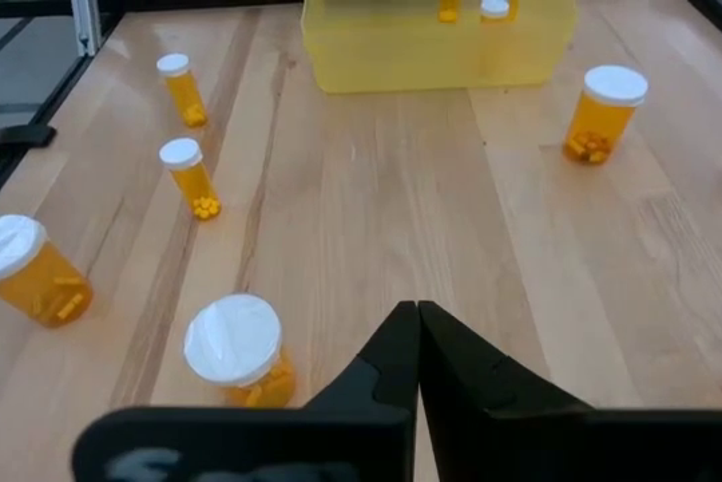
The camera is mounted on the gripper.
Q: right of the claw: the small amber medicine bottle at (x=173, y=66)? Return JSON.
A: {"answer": false}
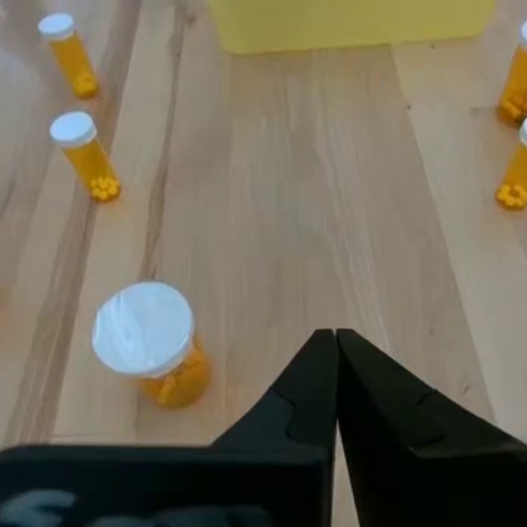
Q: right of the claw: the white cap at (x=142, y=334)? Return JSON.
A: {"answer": false}
